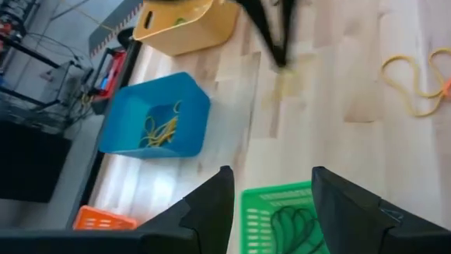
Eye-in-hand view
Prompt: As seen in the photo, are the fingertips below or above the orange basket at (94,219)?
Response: above

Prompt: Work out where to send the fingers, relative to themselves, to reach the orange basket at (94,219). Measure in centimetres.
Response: left by 27.6 cm, down by 22.5 cm and forward by 24.9 cm

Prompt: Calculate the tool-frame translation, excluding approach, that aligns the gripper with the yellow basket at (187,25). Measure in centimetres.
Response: left by 11.7 cm and up by 8.1 cm

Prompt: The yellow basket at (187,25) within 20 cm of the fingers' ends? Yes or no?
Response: no

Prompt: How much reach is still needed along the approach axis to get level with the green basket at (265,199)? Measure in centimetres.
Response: around 14.5 cm

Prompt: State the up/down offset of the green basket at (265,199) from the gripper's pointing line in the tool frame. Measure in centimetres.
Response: down by 11.2 cm

